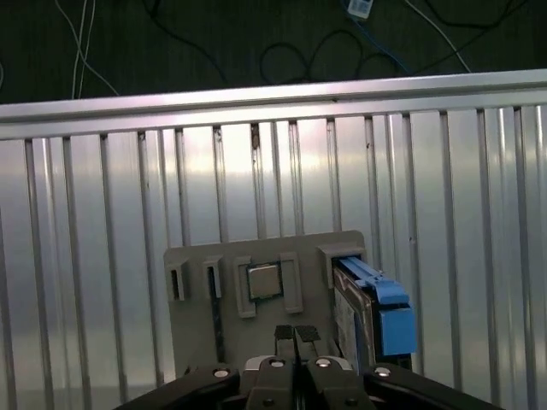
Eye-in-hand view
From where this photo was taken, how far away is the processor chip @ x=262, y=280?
Approx. 0.339 metres.
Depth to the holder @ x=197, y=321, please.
Approx. 0.350 metres.
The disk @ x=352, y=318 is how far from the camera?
Approx. 0.249 metres.
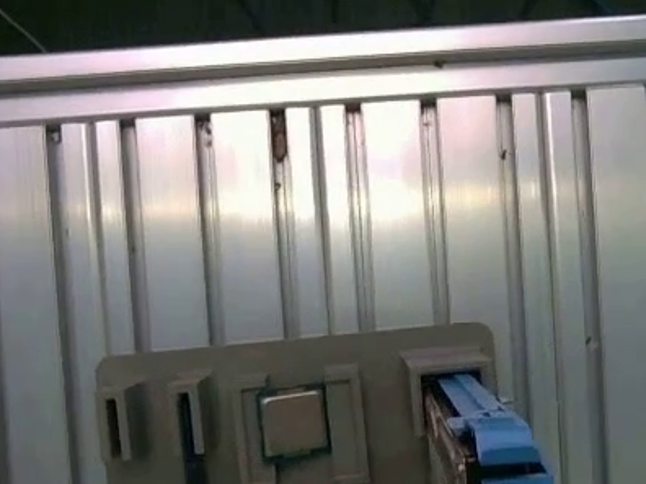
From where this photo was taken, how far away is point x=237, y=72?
Approx. 0.356 metres.
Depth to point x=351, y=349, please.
Approx. 0.331 metres.
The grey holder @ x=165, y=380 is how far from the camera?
Approx. 0.337 metres.
